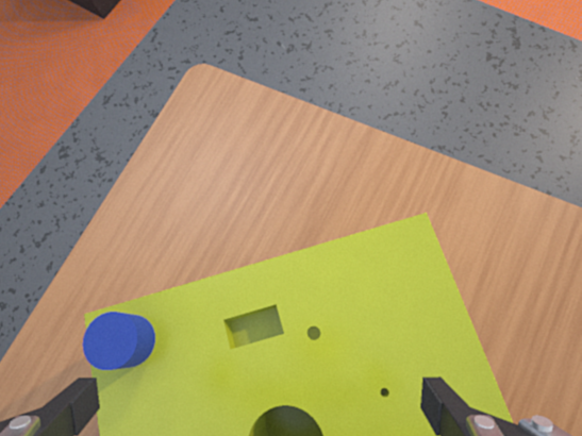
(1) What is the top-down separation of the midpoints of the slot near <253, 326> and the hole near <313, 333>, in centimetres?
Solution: 3.5 cm
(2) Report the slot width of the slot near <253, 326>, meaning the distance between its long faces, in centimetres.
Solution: 1.7 cm
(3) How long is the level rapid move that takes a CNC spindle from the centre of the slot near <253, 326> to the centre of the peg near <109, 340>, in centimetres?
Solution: 7.4 cm
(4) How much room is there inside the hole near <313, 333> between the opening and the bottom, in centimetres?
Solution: 0.5 cm
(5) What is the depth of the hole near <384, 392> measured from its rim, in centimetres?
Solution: 0.7 cm
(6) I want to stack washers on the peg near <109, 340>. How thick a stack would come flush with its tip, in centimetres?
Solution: 2.2 cm
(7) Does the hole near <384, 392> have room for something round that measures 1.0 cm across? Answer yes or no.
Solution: no
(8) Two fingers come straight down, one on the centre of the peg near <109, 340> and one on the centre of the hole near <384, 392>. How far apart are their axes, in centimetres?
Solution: 14.7 cm
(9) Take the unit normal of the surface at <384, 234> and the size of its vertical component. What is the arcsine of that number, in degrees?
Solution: 90°
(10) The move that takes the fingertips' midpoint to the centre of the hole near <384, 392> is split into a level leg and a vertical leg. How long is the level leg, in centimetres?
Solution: 5.5 cm
